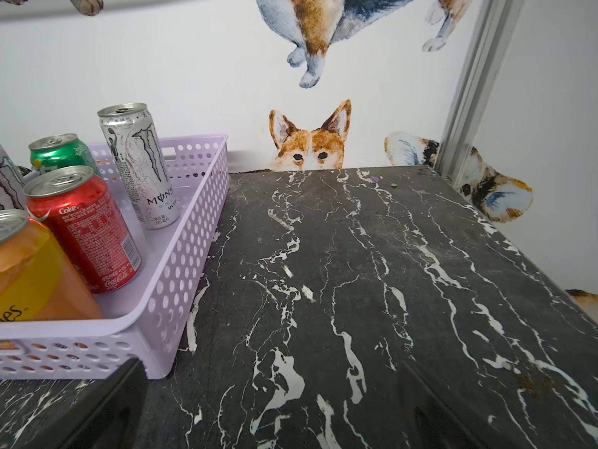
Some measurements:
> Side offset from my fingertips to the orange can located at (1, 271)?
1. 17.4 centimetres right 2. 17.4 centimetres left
2.
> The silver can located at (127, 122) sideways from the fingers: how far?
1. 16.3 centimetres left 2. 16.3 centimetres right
1.
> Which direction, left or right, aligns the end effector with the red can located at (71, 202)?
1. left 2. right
1.
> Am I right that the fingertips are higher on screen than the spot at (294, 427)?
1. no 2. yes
2.
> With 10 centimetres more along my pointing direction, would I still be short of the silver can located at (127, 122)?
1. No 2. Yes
2.
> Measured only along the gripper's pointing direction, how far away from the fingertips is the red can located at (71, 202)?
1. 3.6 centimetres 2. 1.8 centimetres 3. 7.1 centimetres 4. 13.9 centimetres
4.
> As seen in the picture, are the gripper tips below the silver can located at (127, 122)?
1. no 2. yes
2.
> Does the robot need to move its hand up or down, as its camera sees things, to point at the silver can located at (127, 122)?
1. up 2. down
1.
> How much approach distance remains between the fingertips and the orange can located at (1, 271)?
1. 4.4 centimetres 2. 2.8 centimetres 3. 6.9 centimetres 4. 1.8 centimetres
3.
